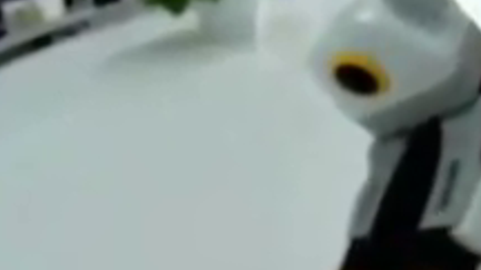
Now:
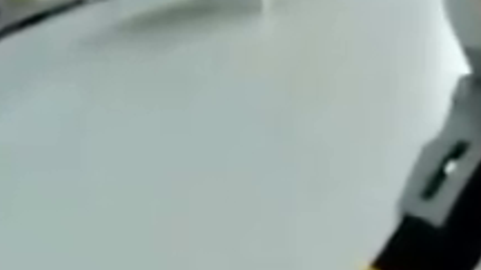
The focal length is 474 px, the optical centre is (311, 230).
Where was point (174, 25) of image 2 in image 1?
[179, 53]
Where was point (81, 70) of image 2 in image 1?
[102, 90]
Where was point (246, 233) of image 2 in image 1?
[233, 204]
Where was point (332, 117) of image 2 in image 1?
[301, 130]
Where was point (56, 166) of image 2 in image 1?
[93, 163]
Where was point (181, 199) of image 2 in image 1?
[189, 184]
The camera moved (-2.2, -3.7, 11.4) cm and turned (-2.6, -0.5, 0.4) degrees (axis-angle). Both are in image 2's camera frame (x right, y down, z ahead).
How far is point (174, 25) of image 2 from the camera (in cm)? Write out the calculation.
Match in image 1: (179, 53)
Lens distortion: too large to triangulate
Depth ≈ 65.9 cm
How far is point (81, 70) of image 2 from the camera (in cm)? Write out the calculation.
Match in image 1: (102, 90)
Lens distortion: too large to triangulate
Depth ≈ 52.1 cm
